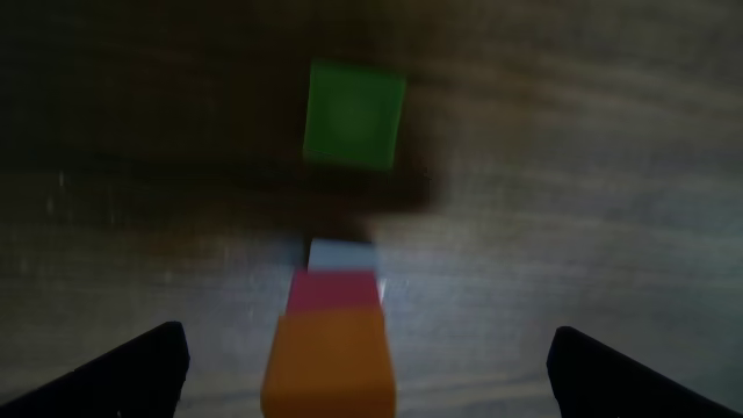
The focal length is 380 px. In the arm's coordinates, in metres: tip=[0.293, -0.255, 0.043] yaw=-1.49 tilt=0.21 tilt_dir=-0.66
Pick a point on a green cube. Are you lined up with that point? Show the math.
Green cube: pixel (356, 93)
Going straight down, the gripper lands at: (353, 267)
Gap right in the image ≈ 0.001 m
Gap up in the image ≈ 0.062 m
Image right, in the arm's axes = (cos(yaw), sin(yaw)) = (cos(-1.49), sin(-1.49)) = (0.081, -0.997)
Image up, in the arm's axes = (-sin(yaw), cos(yaw)) = (0.997, 0.081)
Move = gap right × image right + gap up × image up = 0.001 × (0.081, -0.997) + 0.062 × (0.997, 0.081) = (0.062, 0.004) m
Goal = tip + move = (0.293, -0.255) + (0.062, 0.004) = (0.355, -0.251) m
Distance to move = √(0.062² + 0.004²) = 0.062 m
Lined up (within 0.02 m)? 0.062 ≥ 0.02, so no
